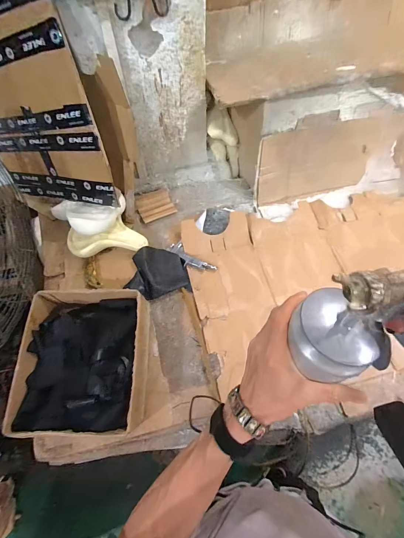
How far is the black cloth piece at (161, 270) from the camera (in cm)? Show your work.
Edge pixels: (124, 287), (191, 287)
Actual span ≈ 20.7 cm
Span in the image = 191 - 124 = 67 px
Focal length ≈ 270 px
Distance = focal length × actual span / span in the image = 270 × 20.7 / 67 = 83.4 cm
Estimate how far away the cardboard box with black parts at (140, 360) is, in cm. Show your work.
Edge pixels: (77, 290), (77, 436)
Actual span ≈ 36.7 cm
Span in the image = 436 - 290 = 146 px
Distance = focal length × actual span / span in the image = 270 × 36.7 / 146 = 67.9 cm
